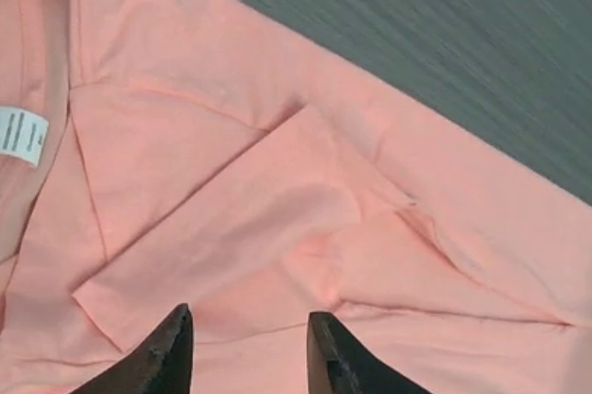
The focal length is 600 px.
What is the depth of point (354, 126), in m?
0.396
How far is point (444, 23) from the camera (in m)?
0.436
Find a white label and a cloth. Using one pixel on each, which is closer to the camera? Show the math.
White label: at (11, 131), depth ≈ 27.7 cm
Cloth: at (229, 171), depth ≈ 34.6 cm
Comparison: 27.7 < 34.6
Answer: white label
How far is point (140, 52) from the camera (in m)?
0.320
